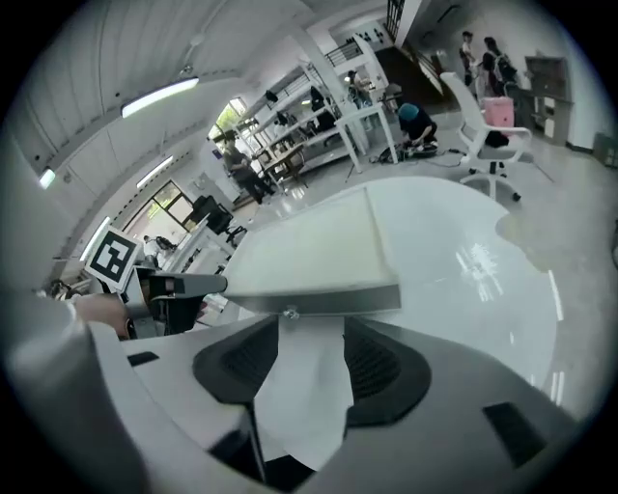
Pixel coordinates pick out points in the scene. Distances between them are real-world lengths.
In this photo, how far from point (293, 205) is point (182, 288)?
2.31 m

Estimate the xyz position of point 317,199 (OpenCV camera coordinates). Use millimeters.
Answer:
(100, -663, 2010)

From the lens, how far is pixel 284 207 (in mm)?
2440

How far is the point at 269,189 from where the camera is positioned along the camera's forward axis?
3477 millimetres

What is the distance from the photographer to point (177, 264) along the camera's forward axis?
2.206 ft

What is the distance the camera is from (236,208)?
193.13 inches

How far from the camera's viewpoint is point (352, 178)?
1887 millimetres

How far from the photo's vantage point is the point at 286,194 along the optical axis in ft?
9.51

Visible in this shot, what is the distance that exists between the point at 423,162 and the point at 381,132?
1.44 metres

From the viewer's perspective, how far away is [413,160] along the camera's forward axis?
143.2cm

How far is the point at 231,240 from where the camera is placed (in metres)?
2.63

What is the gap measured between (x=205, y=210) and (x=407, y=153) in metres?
3.38

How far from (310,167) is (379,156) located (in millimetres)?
1353

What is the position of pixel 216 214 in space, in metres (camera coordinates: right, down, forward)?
(-1.774, -0.592, 2.460)

